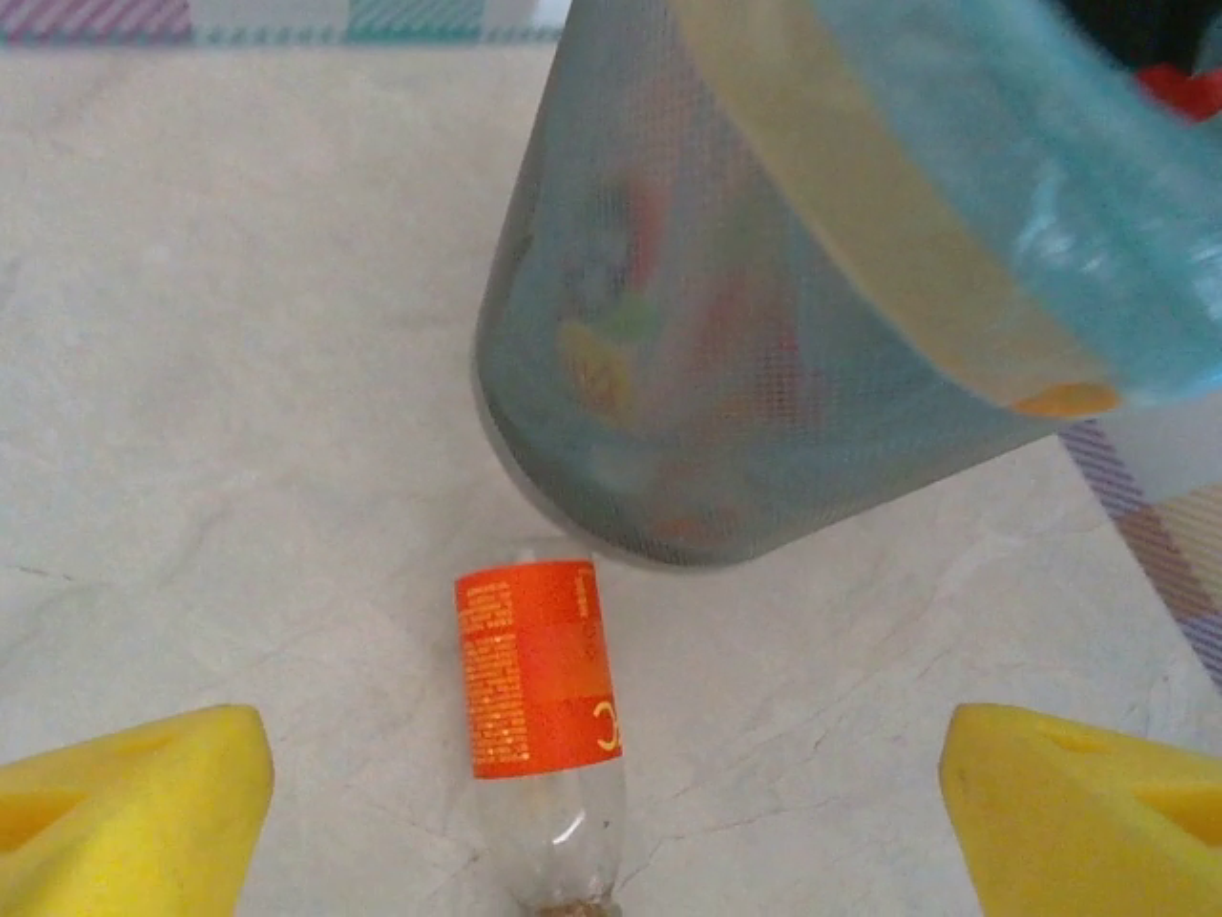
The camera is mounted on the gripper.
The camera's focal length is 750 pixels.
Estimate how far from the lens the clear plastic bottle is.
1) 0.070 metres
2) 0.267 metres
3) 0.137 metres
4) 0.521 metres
2)

